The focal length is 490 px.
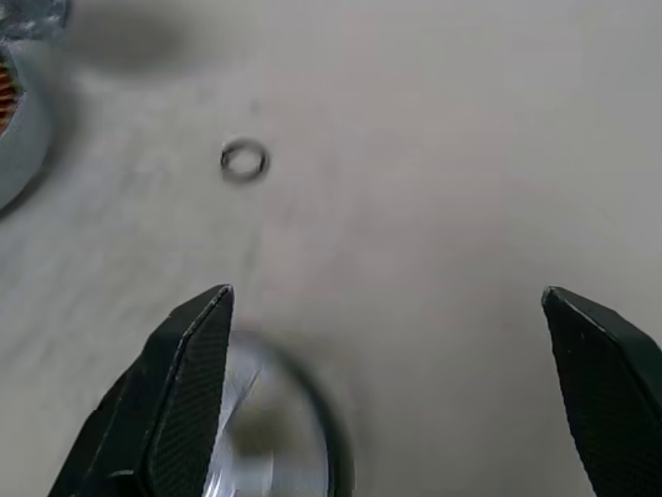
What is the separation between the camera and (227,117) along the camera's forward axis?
0.682 ft

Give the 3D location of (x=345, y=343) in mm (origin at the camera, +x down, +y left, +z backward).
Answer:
(29, -5, -153)

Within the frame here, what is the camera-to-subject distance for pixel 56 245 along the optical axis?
7.13 inches

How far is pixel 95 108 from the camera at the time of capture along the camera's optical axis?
208mm

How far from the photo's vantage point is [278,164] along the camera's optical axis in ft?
0.647

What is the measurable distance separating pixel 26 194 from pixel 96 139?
1.34 inches

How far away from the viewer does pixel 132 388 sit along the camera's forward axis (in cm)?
7.2

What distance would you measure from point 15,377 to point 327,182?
4.91 inches

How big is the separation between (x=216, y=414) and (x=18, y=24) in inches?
6.98

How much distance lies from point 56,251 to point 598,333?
17.6cm

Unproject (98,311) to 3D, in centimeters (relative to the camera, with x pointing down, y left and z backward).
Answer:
(2.1, 7.9, -16.9)

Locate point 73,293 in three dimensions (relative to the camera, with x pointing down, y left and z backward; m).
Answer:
(0.016, 0.090, -0.172)

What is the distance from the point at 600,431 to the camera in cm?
8.1

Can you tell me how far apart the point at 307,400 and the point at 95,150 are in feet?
0.443

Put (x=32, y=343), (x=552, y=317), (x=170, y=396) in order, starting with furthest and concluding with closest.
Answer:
(x=32, y=343)
(x=552, y=317)
(x=170, y=396)

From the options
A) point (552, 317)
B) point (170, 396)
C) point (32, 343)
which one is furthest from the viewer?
point (32, 343)

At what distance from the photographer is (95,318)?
0.168 m

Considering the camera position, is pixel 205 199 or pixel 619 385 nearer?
pixel 619 385

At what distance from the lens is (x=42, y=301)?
0.560 ft

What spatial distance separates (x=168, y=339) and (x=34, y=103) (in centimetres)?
16.2

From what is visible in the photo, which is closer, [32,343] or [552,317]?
[552,317]

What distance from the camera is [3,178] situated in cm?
18.0
